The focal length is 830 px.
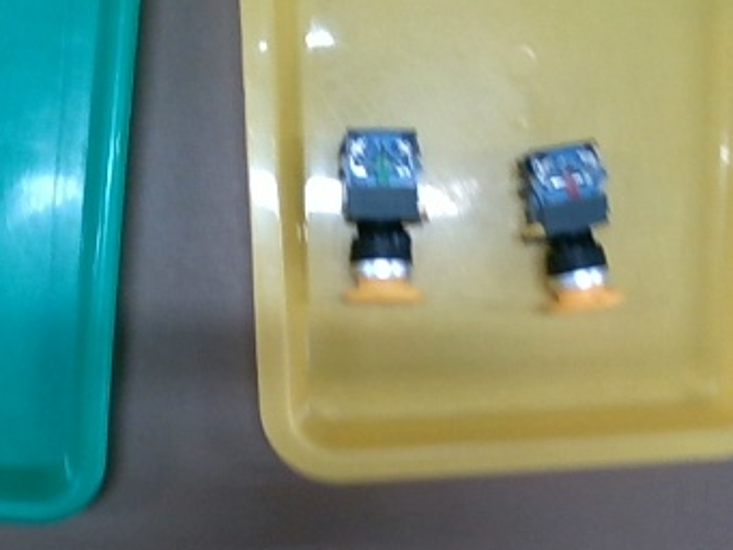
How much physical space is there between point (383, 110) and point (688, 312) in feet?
0.62

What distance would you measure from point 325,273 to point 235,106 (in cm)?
8.9

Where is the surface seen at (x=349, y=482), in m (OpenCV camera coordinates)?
(-0.009, 0.105, 0.413)

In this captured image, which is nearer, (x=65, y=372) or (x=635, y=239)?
(x=65, y=372)

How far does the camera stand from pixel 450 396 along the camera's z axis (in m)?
0.42

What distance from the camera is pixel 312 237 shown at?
0.41 meters

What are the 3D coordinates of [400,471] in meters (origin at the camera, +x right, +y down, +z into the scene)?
(0.017, 0.094, 0.392)

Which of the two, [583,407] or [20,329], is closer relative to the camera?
[20,329]

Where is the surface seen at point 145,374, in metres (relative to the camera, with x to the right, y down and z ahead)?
(-0.105, 0.048, 0.403)

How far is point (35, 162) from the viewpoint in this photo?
1.302 ft

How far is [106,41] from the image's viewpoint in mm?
388

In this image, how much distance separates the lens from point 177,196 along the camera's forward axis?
404 mm

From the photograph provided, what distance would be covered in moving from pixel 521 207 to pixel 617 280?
64 millimetres

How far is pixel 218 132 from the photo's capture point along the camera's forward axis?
0.41m

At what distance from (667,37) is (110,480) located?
0.35 metres

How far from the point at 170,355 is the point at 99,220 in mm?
70

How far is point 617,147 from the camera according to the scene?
42.2cm

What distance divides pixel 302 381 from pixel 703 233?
221mm

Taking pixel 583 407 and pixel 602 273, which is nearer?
pixel 602 273

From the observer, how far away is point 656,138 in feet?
1.39

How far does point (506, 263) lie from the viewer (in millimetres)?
419
